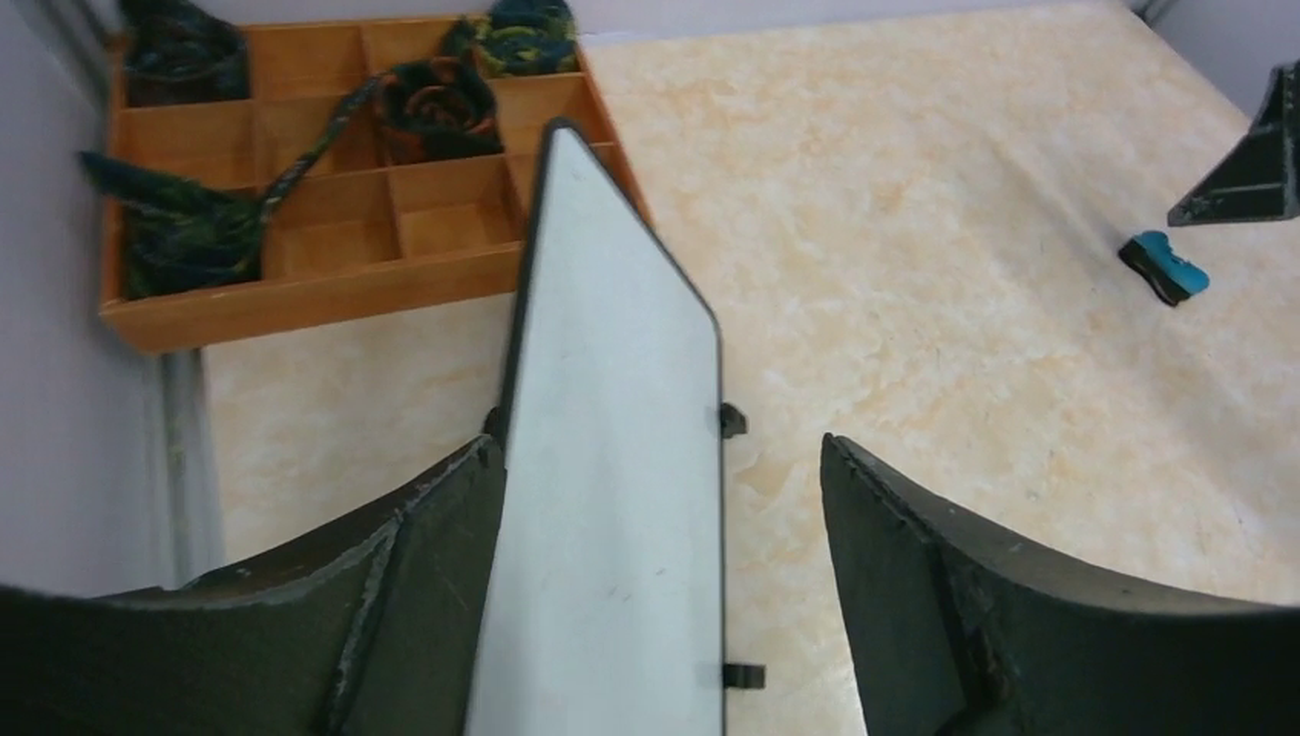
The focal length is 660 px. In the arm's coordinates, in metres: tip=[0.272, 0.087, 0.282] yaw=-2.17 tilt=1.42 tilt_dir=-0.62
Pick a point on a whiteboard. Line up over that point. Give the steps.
Whiteboard: pixel (603, 620)
Spot straight below the gripper: (626, 598)
Gap right in the image ≈ -0.009 m
Gap up in the image ≈ -0.011 m
Image right, in the arm's axes = (cos(yaw), sin(yaw)) = (cos(-2.17), sin(-2.17)) = (-0.564, -0.826)
Image up, in the arm's axes = (-sin(yaw), cos(yaw)) = (0.826, -0.564)
Move = gap right · image right + gap up · image up = -0.009 · (-0.564, -0.826) + (-0.011) · (0.826, -0.564) = (-0.004, 0.014) m
Target = tip + move = (0.272, 0.087) + (-0.004, 0.014) = (0.268, 0.101) m
Length of the move = √((-0.004)² + 0.014²) = 0.015 m
Already lined up (within 0.02 m)? 0.015 < 0.02, so yes
